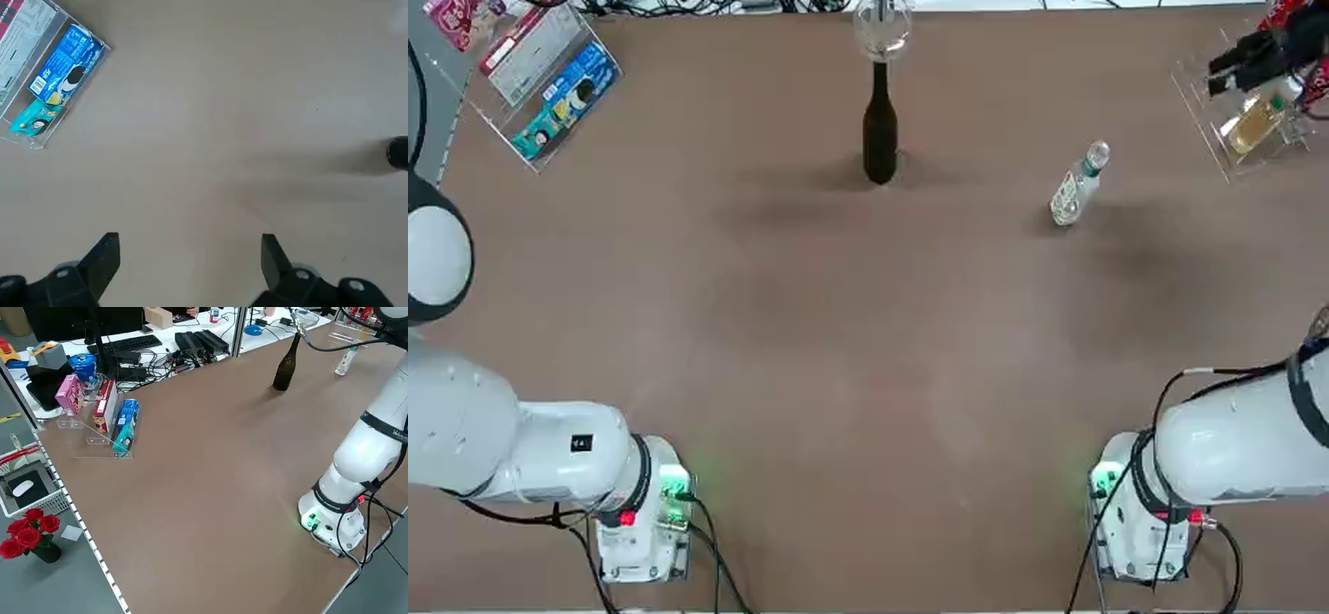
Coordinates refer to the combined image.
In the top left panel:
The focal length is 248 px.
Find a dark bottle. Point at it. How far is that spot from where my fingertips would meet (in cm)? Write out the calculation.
Where the fingertips would meet: at (192, 237), depth ≈ 15.6 cm
Dark bottle: at (398, 154), depth ≈ 58.3 cm
Ahead = object depth - fingertip depth = 58.3 - 15.6 = 42.7 cm
Right of the fingertips ≈ 46.7 cm
Down from the fingertips ≈ -5.7 cm
Straight-line distance = √(ahead² + right² + down²) = √(42.7² + 46.7² + (-5.7)²) = 63.5 cm
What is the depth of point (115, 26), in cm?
59.6
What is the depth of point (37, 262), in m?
0.67
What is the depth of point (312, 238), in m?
0.64
